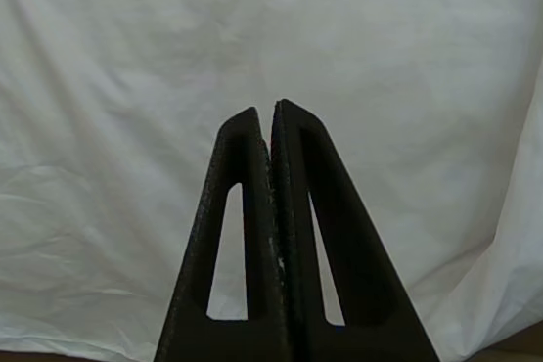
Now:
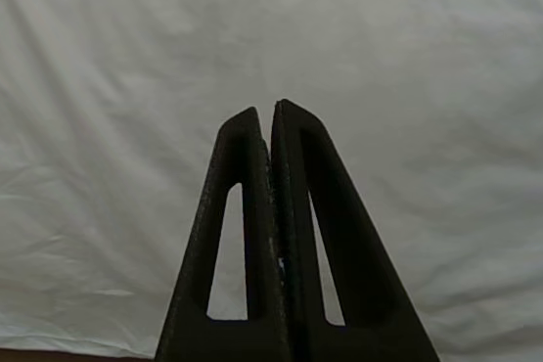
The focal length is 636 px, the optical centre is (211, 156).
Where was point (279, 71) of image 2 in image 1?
[278, 69]
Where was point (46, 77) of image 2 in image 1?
[46, 75]
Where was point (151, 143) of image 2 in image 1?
[150, 141]
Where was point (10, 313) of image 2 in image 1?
[8, 312]
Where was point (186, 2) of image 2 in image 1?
[186, 0]
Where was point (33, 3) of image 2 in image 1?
[33, 1]
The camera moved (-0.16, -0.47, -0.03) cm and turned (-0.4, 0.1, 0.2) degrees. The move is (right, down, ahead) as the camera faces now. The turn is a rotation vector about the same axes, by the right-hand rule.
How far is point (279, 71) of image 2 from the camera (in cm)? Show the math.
In image 1: (278, 69)
Lens distortion: small
With the camera's turn undone = (278, 69) rotated by (0.4, -0.1, -0.2) degrees = (277, 64)
Parallax in y = 64 - 71 = -7 px, too small to triangulate
Depth by eye ≈ 47.0 cm
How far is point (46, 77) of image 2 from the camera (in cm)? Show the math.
In image 1: (46, 75)
Lens distortion: small
With the camera's turn undone = (46, 75) rotated by (0.4, -0.1, -0.2) degrees = (44, 71)
Parallax in y = 71 - 77 = -6 px, too small to triangulate
Depth by eye ≈ 48.4 cm
